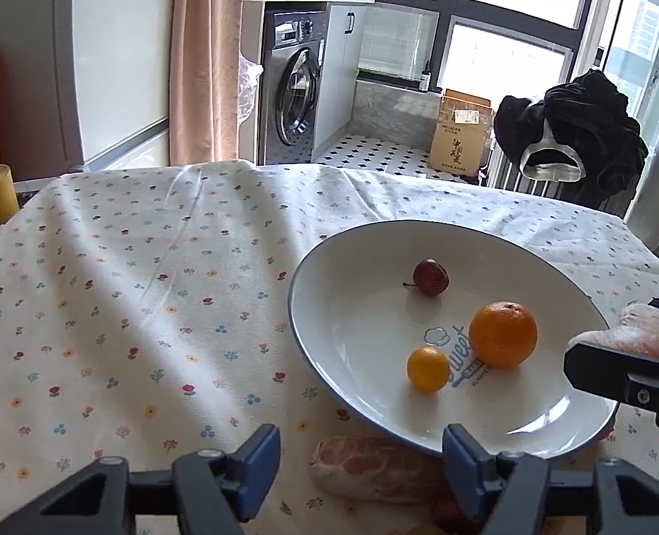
The white plate at (x=306, y=316) and the tabletop at (x=112, y=309) are 125 millimeters apart.
In this photo, of the dark red fruit at (x=430, y=276) and the white plate at (x=306, y=316), the one closer to the camera is the white plate.
The z-distance from the camera to the small orange at (x=427, y=369) is 234 millimeters.
From the look of it, the larger orange at (x=502, y=334) is 248 millimeters from the camera.
